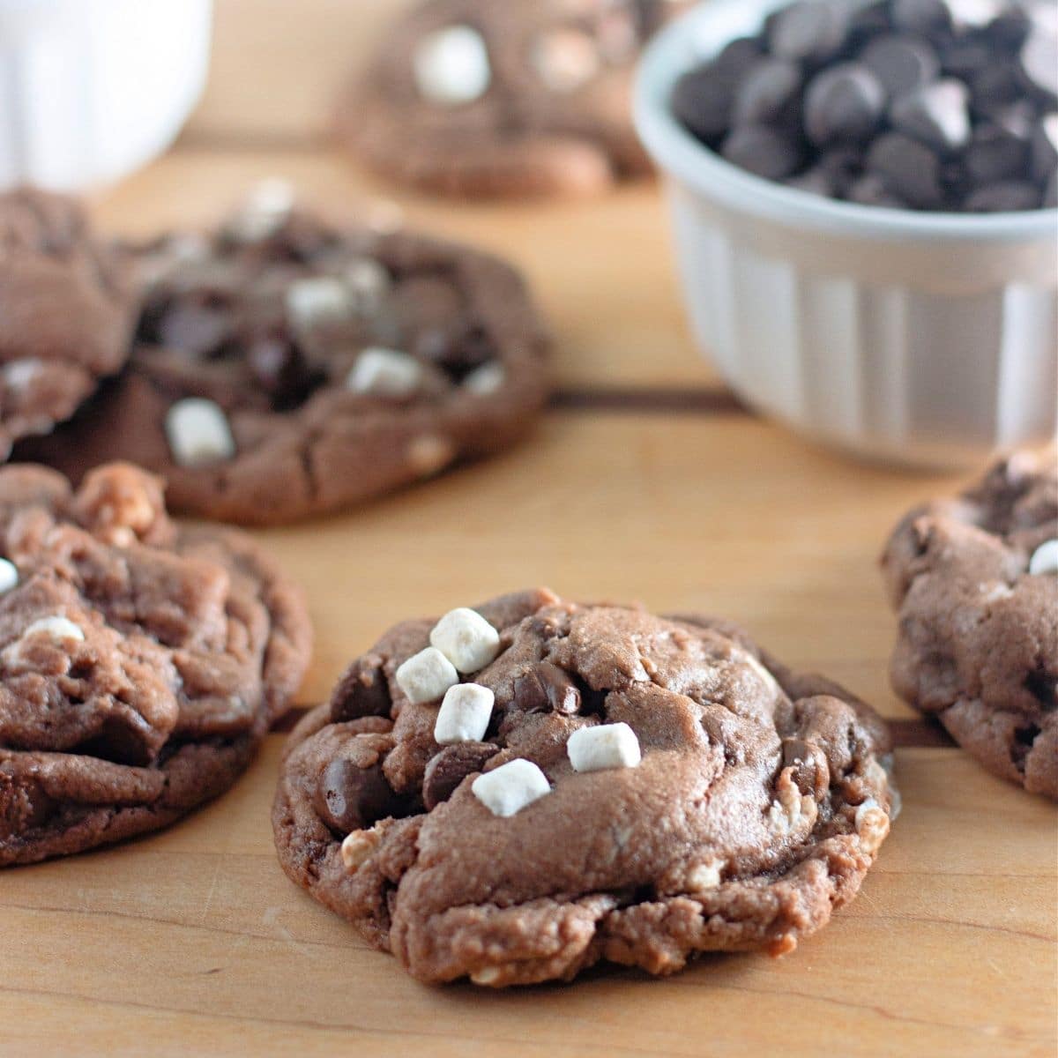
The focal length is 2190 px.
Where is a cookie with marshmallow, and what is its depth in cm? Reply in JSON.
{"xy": [577, 792], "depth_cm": 25.2}
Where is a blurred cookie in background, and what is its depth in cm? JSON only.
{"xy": [309, 364], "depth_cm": 34.4}
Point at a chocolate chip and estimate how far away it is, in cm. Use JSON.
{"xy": [353, 797], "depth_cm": 26.0}
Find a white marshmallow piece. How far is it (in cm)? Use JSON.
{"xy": [511, 787], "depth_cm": 25.2}
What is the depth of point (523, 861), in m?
0.248
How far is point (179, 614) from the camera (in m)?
0.289
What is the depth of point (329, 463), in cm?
32.7
